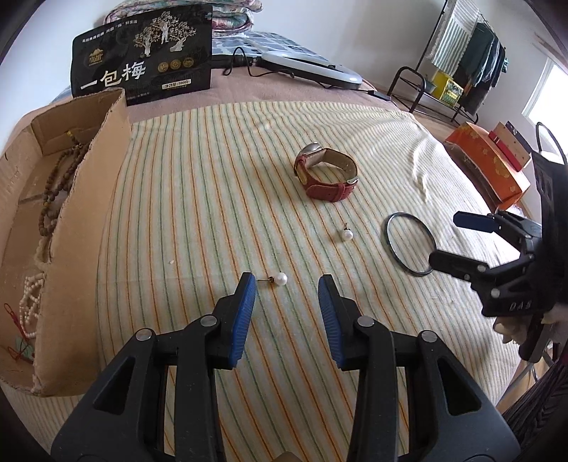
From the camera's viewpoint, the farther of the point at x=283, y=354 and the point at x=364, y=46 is the point at x=364, y=46.
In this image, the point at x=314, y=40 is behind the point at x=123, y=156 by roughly 42 in.
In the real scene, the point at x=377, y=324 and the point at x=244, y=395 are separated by 3 in, point to point.
